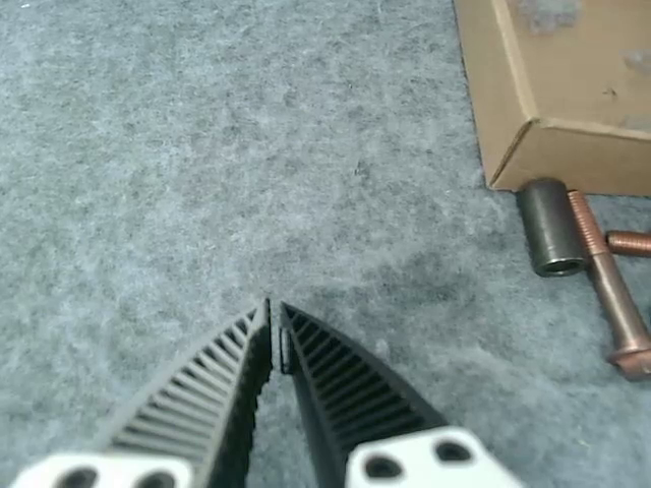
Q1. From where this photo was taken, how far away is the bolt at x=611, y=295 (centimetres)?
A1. Maybe 16.3 centimetres.

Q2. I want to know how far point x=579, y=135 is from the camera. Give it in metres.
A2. Approximately 0.160 metres.

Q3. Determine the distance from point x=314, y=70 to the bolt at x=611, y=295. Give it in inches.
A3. Somewhere around 6.1 inches.

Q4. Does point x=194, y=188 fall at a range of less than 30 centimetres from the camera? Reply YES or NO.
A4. YES

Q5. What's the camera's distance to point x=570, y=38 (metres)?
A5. Estimated at 0.223 metres.

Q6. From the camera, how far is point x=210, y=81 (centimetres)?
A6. It's about 21.0 centimetres away.

